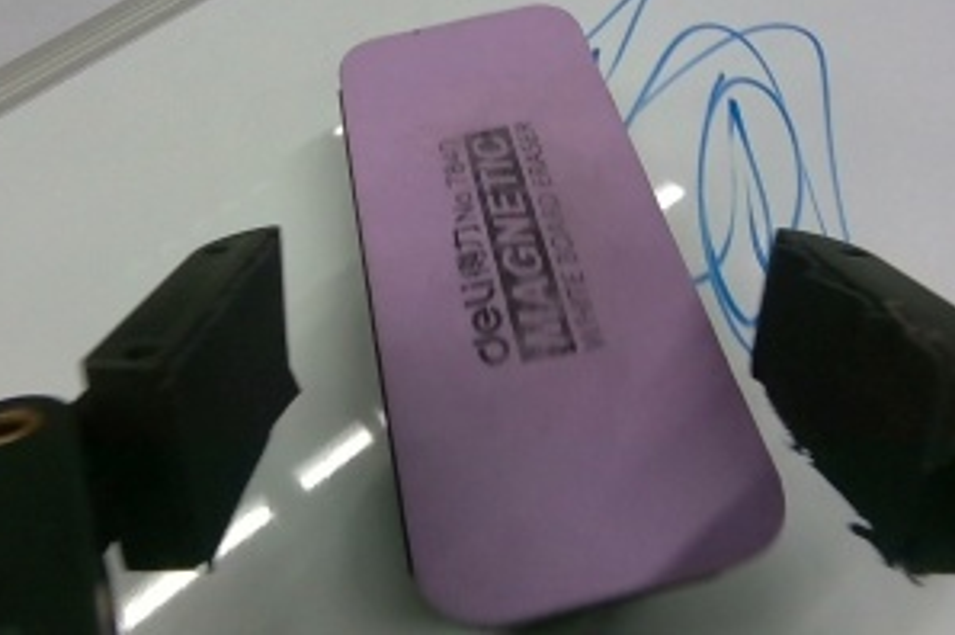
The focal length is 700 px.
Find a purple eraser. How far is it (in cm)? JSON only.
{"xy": [588, 482], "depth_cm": 9.6}
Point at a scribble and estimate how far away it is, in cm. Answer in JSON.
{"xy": [735, 91], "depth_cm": 16.5}
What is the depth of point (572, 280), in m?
0.113
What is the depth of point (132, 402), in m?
0.063
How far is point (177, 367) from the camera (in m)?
0.064
